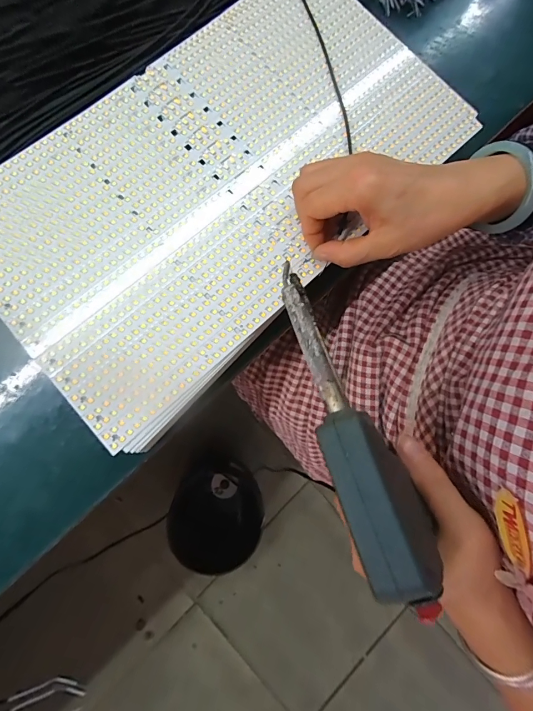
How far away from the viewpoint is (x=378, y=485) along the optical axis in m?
0.19

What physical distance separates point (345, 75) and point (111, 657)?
1250 mm

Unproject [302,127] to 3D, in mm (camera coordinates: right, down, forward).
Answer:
(33, -204, 285)

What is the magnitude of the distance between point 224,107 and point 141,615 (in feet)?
3.78

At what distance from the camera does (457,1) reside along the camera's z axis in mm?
339

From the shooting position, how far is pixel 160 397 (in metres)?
0.28

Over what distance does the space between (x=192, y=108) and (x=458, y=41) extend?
31.2 centimetres

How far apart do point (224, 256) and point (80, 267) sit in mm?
112

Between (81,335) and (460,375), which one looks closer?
(81,335)

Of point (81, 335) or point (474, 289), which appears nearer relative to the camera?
point (81, 335)

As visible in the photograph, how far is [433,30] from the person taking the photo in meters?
0.33

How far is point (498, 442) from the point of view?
21.5cm

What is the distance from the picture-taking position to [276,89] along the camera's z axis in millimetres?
282

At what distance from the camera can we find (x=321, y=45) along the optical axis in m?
0.28

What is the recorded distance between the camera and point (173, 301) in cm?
28.0

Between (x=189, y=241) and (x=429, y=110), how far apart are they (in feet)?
0.83

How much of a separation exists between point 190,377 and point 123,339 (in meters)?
0.06

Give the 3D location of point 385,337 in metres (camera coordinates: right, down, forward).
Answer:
(0.123, -0.025, 0.370)

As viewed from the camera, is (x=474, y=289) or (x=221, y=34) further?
(x=474, y=289)

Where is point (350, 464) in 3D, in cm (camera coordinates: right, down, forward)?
(4.2, 5.0, 19.2)

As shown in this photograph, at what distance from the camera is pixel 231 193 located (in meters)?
0.28
